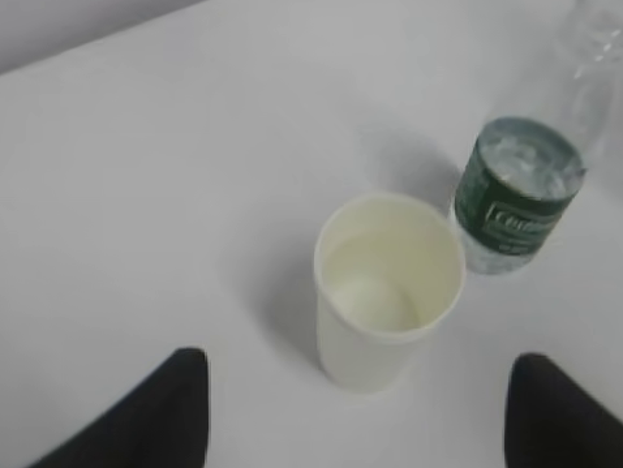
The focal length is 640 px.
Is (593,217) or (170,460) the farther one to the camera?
(593,217)

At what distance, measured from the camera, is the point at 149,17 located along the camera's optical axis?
0.536 meters

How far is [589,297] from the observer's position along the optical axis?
1.273ft

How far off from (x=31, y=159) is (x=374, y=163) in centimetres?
22.1

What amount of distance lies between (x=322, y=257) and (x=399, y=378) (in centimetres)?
9.0

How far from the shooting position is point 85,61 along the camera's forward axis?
47.7cm

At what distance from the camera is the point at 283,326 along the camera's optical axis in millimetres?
364

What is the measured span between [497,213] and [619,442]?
0.277 metres

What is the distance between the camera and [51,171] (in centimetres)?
41.6

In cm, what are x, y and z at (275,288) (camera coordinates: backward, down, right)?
(-37.7, 3.2, -2.1)

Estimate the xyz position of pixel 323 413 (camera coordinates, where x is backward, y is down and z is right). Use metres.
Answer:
(-0.337, 0.093, 0.007)

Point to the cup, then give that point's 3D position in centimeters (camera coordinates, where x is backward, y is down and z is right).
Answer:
(387,287), at (-35.5, 3.0, 4.2)

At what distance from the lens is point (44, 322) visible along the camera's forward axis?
1.171 feet

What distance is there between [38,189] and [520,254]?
0.295 m

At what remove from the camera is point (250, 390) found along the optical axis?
0.342 meters

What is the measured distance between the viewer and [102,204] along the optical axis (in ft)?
1.327

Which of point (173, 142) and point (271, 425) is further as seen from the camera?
point (173, 142)
